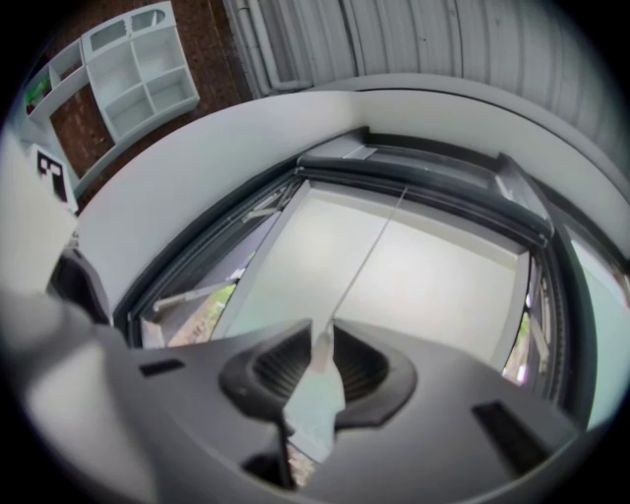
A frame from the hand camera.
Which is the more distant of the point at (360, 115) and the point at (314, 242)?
the point at (360, 115)
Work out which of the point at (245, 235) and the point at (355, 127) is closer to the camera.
the point at (245, 235)
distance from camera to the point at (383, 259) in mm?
approx. 394 millimeters
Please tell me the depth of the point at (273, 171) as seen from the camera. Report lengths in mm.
approx. 493 millimeters
